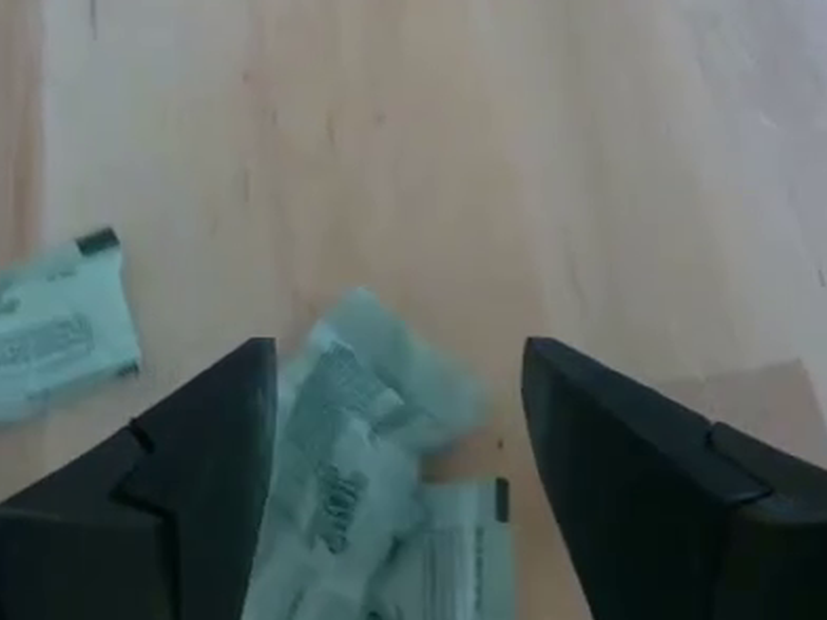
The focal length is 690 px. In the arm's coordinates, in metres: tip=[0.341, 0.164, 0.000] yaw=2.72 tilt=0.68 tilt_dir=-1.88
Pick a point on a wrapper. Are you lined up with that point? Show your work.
Wrapper: at (355, 441)
Where the gripper would land if lowered vertically: (416, 380)
Error right in the picture ≈ -0.010 m
Error up in the picture ≈ -0.010 m
Picture right, in the arm's axes = (cos(yaw), sin(yaw)) = (cos(2.72), sin(2.72)) = (-0.912, 0.409)
Picture up, in the arm's axes = (-sin(yaw), cos(yaw)) = (-0.409, -0.912)
Move = error right · picture right + error up · picture up = -0.010 · (-0.912, 0.409) + (-0.010) · (-0.409, -0.912) = (0.013, 0.005) m
Target = tip + move = (0.341, 0.164) + (0.013, 0.005) = (0.354, 0.169) m
Length of the move = √(0.013² + 0.005²) = 0.014 m
Lined up (within 0.02 m)? 0.014 < 0.02, so yes
